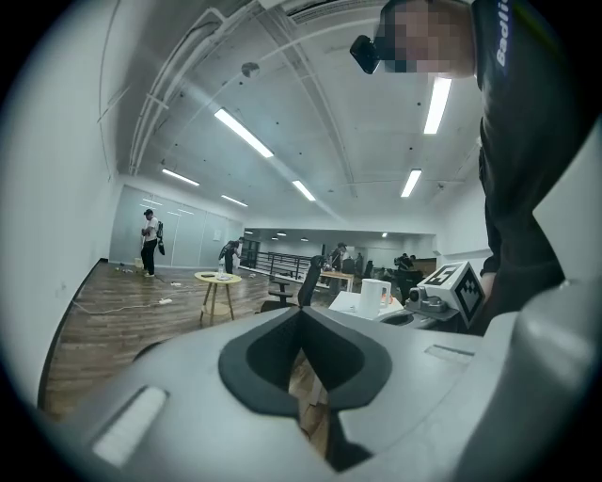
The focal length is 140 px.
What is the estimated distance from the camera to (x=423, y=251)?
399.9 cm

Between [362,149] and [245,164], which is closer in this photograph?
[362,149]

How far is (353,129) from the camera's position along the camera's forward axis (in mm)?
2089

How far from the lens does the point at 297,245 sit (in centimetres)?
566.3

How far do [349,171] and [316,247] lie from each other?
2.974 meters

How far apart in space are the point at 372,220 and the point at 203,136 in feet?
17.374

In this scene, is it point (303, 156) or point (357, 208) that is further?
point (357, 208)

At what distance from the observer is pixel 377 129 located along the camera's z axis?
6.367ft

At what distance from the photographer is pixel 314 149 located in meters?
2.858

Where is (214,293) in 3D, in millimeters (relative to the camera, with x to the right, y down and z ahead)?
(-989, 656, 1449)

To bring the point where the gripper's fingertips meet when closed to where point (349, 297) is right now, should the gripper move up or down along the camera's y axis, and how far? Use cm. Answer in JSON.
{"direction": "down", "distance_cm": 51.7}

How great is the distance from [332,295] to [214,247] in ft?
15.680

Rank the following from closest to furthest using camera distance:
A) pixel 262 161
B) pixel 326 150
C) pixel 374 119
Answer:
1. pixel 374 119
2. pixel 326 150
3. pixel 262 161

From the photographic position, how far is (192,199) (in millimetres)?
4298

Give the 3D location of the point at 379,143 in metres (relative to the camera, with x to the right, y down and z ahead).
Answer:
(1.532, -1.802, 2.235)

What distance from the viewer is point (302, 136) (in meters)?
2.537

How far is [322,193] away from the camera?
4807 mm

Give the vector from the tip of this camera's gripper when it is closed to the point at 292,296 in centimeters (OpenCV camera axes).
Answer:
(-8.6, 53.8, 124.8)

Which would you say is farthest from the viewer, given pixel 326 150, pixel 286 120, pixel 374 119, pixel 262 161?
pixel 262 161

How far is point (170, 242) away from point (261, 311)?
14.679ft

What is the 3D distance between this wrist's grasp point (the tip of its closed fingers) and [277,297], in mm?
3445

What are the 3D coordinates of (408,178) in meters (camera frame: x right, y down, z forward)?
(2.145, -1.159, 2.285)

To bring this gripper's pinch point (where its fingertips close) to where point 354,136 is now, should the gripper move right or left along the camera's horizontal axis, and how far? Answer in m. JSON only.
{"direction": "right", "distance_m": 1.008}

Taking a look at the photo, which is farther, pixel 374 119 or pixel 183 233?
pixel 183 233

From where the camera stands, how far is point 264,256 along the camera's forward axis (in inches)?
231.86

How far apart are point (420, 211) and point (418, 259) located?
1.666 m

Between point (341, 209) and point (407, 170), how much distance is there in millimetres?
2396
